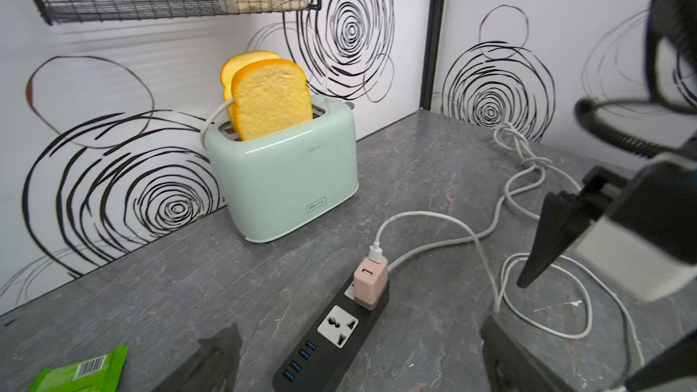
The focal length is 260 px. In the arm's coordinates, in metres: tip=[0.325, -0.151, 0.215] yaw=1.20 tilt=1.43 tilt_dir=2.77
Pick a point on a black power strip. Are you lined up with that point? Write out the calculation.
Black power strip: pixel (331, 343)
Spot straight below the gripper: below the image
Offset right in the image ≈ -0.035 m
Offset up in the image ≈ 0.088 m
Image right, in the arm's axes = (cos(yaw), sin(yaw)) = (cos(1.20), sin(1.20)) = (0.362, 0.932)
Image up, in the arm's axes = (-sin(yaw), cos(yaw)) = (-0.932, 0.362)
Move = offset right × image right + offset up × image up = -0.035 × (0.362, 0.932) + 0.088 × (-0.932, 0.362) = (-0.095, -0.001) m
Target = tip + move = (0.325, -0.151) + (-0.095, -0.001) = (0.230, -0.152) m
Distance to move = √((-0.095)² + (-0.001)²) = 0.095 m
Lined up (within 0.02 m)? 0.095 ≥ 0.02, so no
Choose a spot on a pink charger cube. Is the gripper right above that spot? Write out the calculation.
Pink charger cube: pixel (371, 284)
Spot straight below the gripper: below the image
Offset right in the image ≈ 0.009 m
Offset up in the image ≈ 0.121 m
Image right, in the arm's axes = (cos(yaw), sin(yaw)) = (cos(1.20), sin(1.20)) = (0.362, 0.932)
Image up, in the arm's axes = (-sin(yaw), cos(yaw)) = (-0.932, 0.362)
Move = offset right × image right + offset up × image up = 0.009 × (0.362, 0.932) + 0.121 × (-0.932, 0.362) = (-0.110, 0.052) m
Target = tip + move = (0.325, -0.151) + (-0.110, 0.052) = (0.215, -0.099) m
Distance to move = √((-0.110)² + 0.052²) = 0.122 m
Lined up (within 0.02 m)? 0.122 ≥ 0.02, so no
